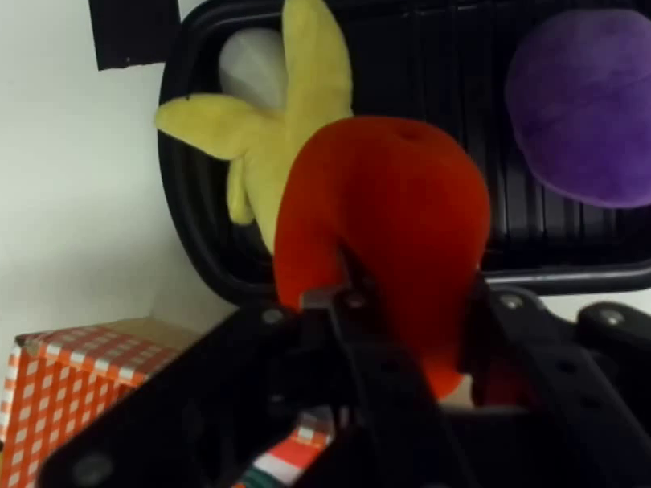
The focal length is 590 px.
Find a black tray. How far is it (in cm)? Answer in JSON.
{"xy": [432, 62], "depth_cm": 28.5}
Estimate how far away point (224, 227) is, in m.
0.31
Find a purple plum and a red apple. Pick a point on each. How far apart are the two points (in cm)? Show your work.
Purple plum: at (609, 107), depth ≈ 20.2 cm
Red apple: at (390, 190), depth ≈ 15.0 cm
Gap in the image plane ≈ 8.9 cm
Depth gap = 20.2 - 15.0 = 5.2 cm
Distance = √(gap in the image plane² + depth gap²) = √(8.9² + 5.2²) = 10.3 cm
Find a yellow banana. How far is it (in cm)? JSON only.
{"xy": [264, 145], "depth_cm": 25.2}
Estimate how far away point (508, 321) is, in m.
0.12
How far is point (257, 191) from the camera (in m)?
0.26
